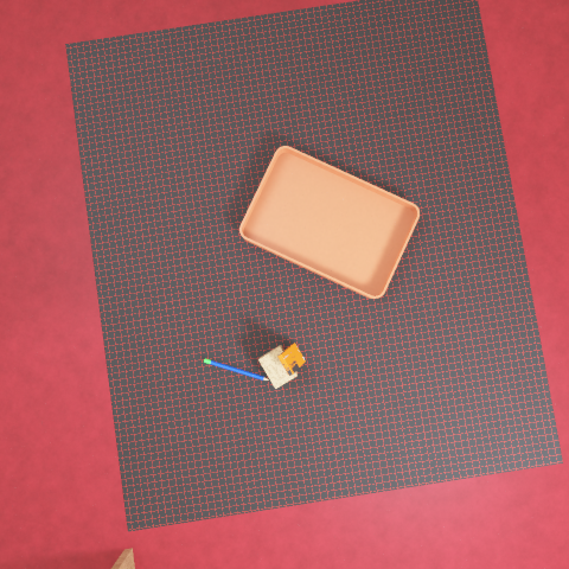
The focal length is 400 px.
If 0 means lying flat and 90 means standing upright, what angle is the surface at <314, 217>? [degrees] roughly 0°
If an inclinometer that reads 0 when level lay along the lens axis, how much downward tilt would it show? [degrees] roughly 87°
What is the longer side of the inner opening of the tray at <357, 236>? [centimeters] roughly 29.8 cm
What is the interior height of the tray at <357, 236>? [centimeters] roughly 2.3 cm
